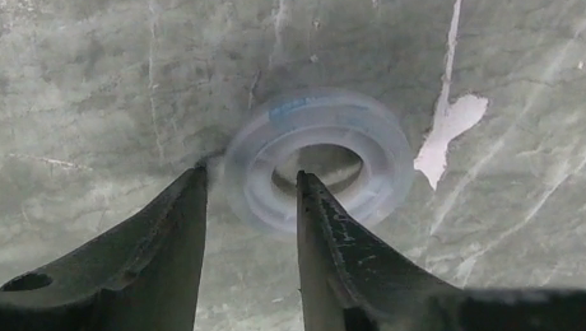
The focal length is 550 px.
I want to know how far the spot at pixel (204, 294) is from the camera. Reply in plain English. The distance from the camera to the spot at pixel (204, 294) comes out to 0.190 m.
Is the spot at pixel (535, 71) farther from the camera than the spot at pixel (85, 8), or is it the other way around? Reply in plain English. Ranking the spot at pixel (535, 71) and the spot at pixel (85, 8) by depth, the farther comes out as the spot at pixel (535, 71).
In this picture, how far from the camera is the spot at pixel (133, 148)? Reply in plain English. The camera is separated from the spot at pixel (133, 148) by 0.143 m.
